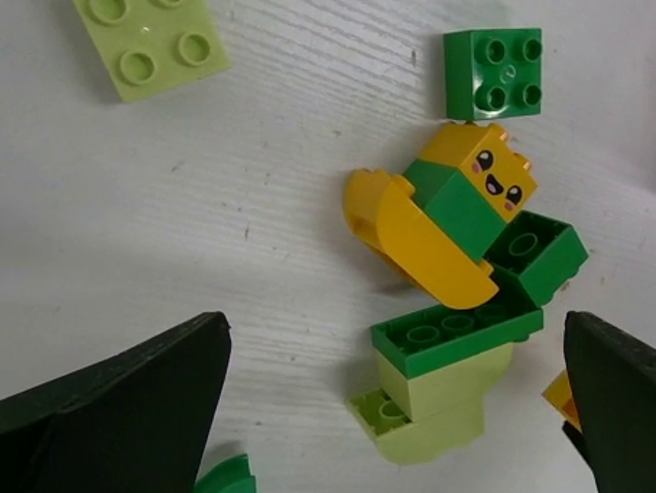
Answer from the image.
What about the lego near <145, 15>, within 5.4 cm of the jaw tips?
no
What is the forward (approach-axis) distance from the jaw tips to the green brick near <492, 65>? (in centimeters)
9.8 cm
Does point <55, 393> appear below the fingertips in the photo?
yes
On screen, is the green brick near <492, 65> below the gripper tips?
no
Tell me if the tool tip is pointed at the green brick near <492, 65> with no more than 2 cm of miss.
no
